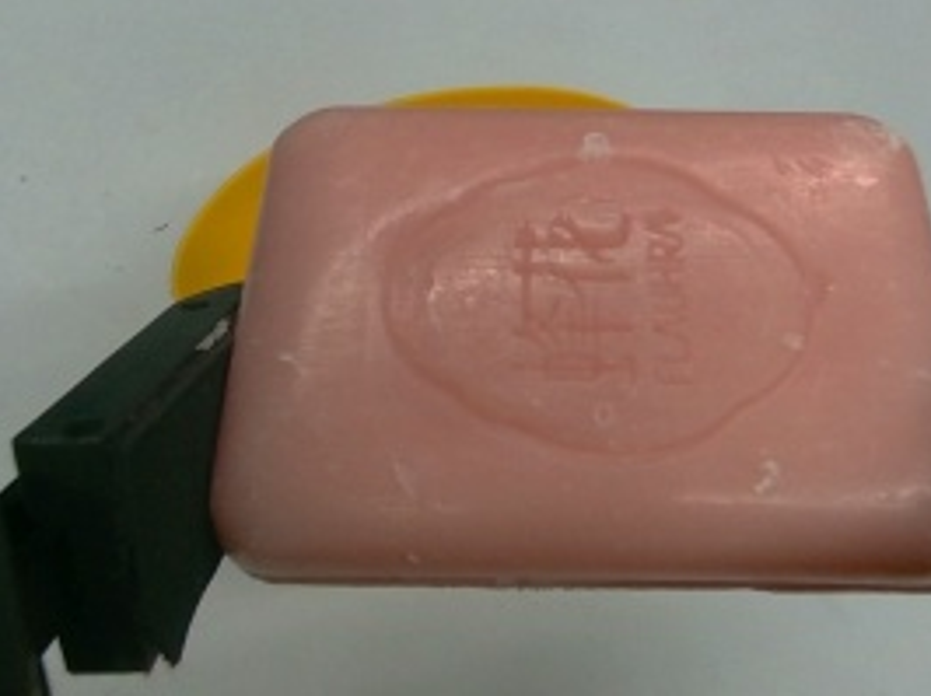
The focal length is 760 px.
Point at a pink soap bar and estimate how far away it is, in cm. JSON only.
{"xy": [600, 372], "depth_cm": 6.9}
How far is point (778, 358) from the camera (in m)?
0.070
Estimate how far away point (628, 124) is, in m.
0.079
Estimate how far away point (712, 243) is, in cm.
7.4
